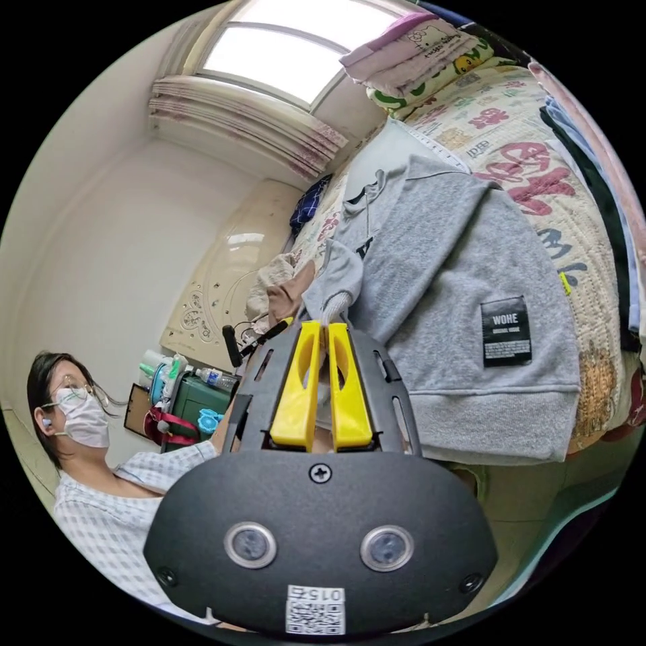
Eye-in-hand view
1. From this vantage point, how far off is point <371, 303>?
0.343 metres
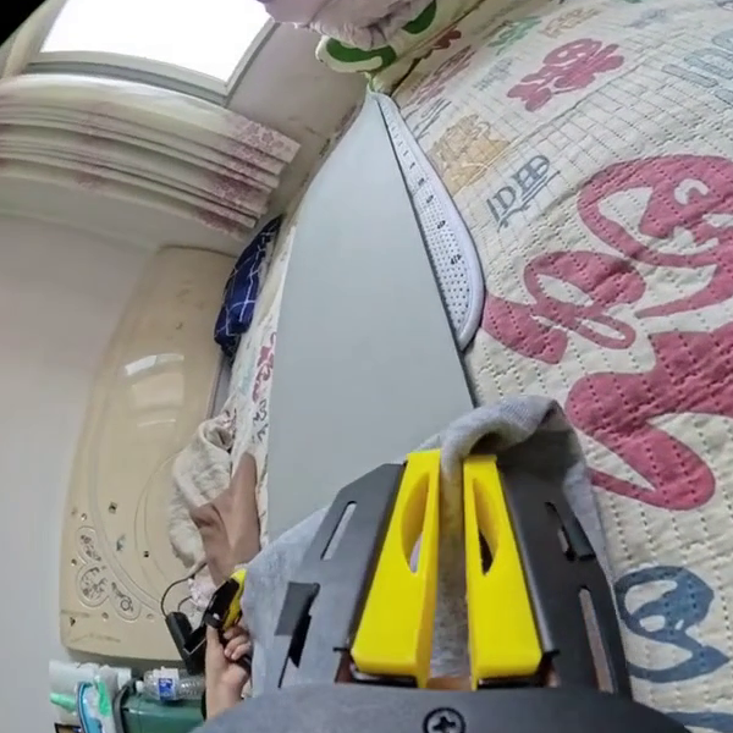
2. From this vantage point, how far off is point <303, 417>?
0.497 metres
